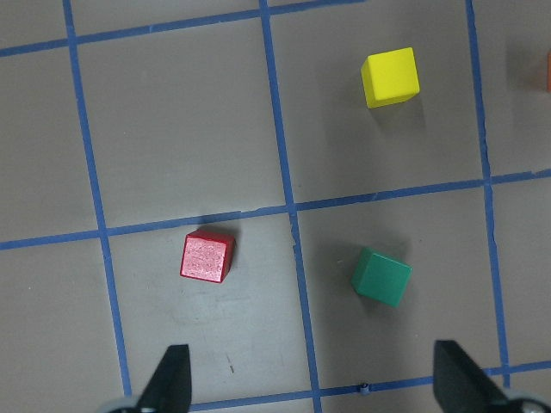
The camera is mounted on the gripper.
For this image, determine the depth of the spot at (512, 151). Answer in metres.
~0.485 m

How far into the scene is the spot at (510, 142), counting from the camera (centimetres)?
~48.4 cm

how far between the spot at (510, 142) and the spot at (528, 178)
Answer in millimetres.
~50 mm

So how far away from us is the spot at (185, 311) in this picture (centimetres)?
~50.5 cm

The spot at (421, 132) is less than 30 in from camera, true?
Yes

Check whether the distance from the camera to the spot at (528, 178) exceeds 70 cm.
No

